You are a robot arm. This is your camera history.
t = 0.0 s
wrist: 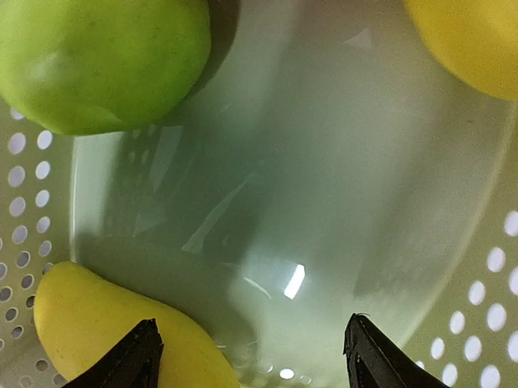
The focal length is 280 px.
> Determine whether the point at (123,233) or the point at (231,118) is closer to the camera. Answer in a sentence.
It's the point at (231,118).
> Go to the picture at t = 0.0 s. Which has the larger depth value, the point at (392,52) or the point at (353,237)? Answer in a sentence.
The point at (353,237) is the more distant one.
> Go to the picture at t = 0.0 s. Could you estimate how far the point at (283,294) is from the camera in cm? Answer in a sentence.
That's 12.2 cm.
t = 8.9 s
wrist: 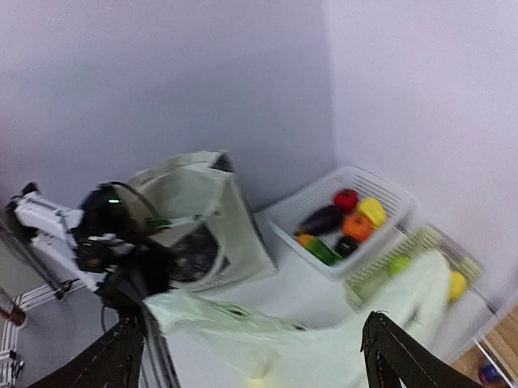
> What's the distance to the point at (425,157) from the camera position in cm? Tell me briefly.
Approximately 59.2 cm.
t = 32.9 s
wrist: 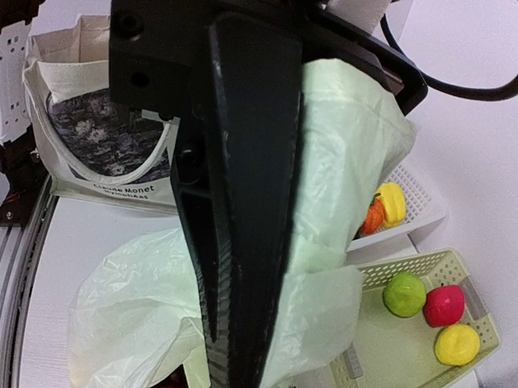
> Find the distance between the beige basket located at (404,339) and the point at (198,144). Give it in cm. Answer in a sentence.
I'd say 45.5 cm.
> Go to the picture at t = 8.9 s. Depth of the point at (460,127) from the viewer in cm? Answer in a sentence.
The camera is 46.3 cm from the point at (460,127).
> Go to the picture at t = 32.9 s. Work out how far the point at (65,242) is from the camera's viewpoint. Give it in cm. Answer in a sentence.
The depth is 38.3 cm.
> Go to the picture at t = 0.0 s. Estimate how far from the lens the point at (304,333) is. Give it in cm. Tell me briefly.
About 12.5 cm.
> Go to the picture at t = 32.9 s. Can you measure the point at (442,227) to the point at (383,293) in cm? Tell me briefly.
roughly 20.5 cm
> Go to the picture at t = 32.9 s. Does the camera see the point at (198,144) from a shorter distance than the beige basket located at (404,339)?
yes
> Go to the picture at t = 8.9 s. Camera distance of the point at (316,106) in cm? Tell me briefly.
Close to 82.7 cm.
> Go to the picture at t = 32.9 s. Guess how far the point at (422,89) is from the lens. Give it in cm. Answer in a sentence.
I'd say 7.9 cm.
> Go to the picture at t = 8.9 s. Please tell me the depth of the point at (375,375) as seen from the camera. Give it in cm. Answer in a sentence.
It's roughly 7.9 cm from the lens.
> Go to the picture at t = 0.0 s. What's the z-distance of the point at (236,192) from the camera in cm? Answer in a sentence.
The depth is 11.5 cm.
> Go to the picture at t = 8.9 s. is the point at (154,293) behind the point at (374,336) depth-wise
yes
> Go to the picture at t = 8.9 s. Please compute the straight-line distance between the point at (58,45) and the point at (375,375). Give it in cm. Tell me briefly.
Somewhere around 71.7 cm.
